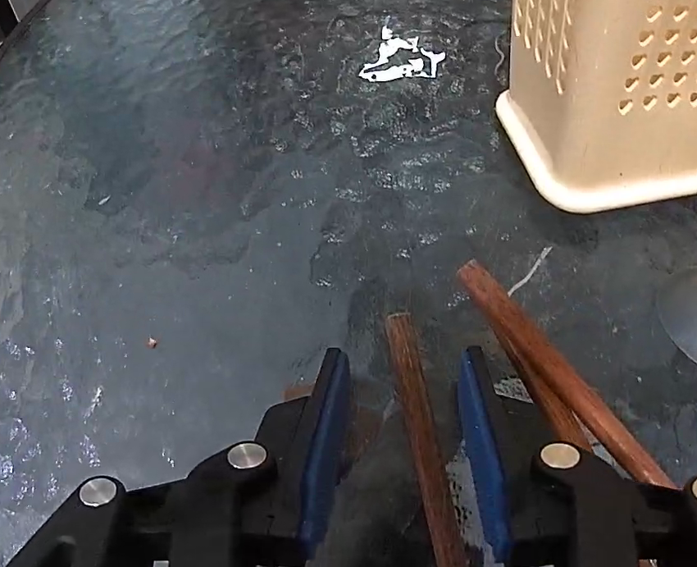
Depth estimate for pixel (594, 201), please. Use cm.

The depth is 13.7 centimetres.

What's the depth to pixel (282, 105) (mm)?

Around 186 millimetres.

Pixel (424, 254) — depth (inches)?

Approximately 5.9 inches.

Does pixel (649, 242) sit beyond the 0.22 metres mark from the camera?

No

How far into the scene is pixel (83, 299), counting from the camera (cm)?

Close to 15.5 centimetres.

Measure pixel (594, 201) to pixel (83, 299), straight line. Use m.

Estimated: 0.168 metres.

